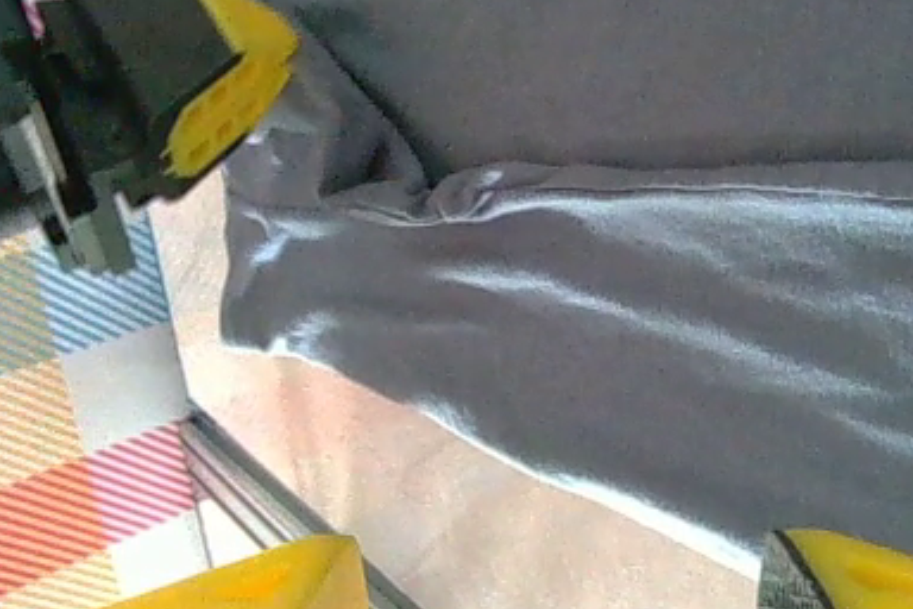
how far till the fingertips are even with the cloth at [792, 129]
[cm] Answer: About 15.0 centimeters
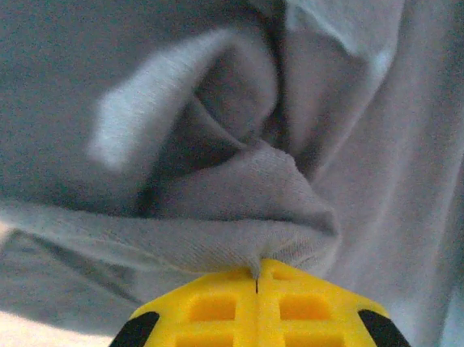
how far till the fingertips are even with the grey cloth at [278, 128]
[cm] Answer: About 3.3 centimeters
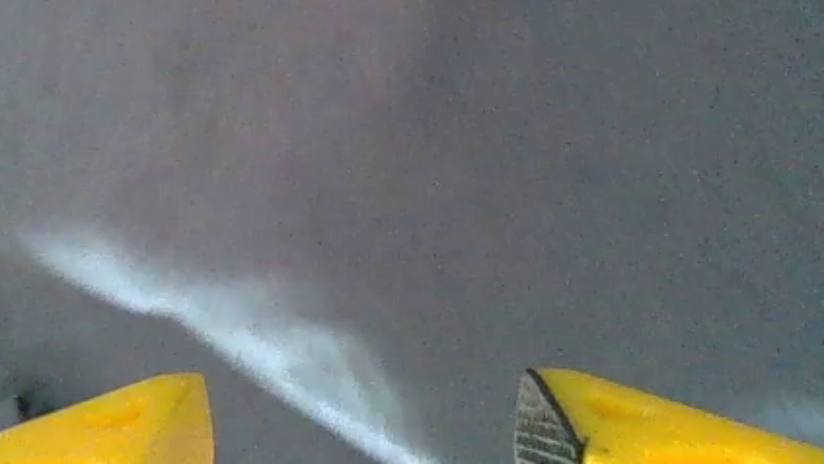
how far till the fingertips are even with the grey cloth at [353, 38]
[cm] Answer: About 10.9 centimeters
